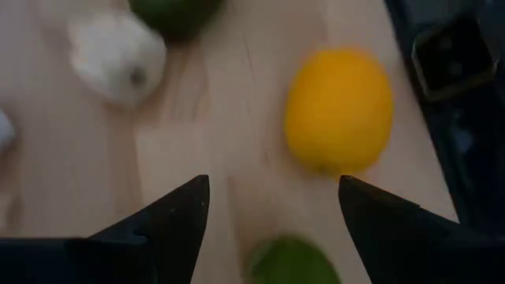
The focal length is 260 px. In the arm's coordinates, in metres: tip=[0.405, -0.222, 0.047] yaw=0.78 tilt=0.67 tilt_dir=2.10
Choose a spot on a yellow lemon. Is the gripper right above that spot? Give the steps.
Yellow lemon: at (339, 110)
Spot straight below the gripper: (258, 197)
Error right in the image ≈ 0.029 m
Error up in the image ≈ 0.037 m
Image right, in the arm's axes = (cos(yaw), sin(yaw)) = (cos(0.78), sin(0.78)) = (0.711, 0.703)
Image up, in the arm's axes = (-sin(yaw), cos(yaw)) = (-0.703, 0.711)
Move = error right * image right + error up * image up = 0.029 * (0.711, 0.703) + 0.037 * (-0.703, 0.711) = (-0.005, 0.047) m
Target = tip + move = (0.405, -0.222) + (-0.005, 0.047) = (0.400, -0.175) m
Distance to move = sqrt((-0.005)^2 + 0.047^2) = 0.047 m
Lined up (within 0.02 m)? 0.047 >= 0.02, so no
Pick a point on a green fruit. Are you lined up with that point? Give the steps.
Green fruit: at (293, 264)
Spot straight below the gripper: (258, 197)
Error right in the image ≈ 0.018 m
Error up in the image ≈ -0.036 m
Image right, in the arm's axes = (cos(yaw), sin(yaw)) = (cos(0.78), sin(0.78)) = (0.711, 0.703)
Image up, in the arm's axes = (-sin(yaw), cos(yaw)) = (-0.703, 0.711)
Move = error right * image right + error up * image up = 0.018 * (0.711, 0.703) + (-0.036) * (-0.703, 0.711) = (0.038, -0.013) m
Target = tip + move = (0.405, -0.222) + (0.038, -0.013) = (0.443, -0.235) m
Distance to move = sqrt(0.038^2 + (-0.013)^2) = 0.040 m
Lined up (within 0.02 m)? 0.040 >= 0.02, so no
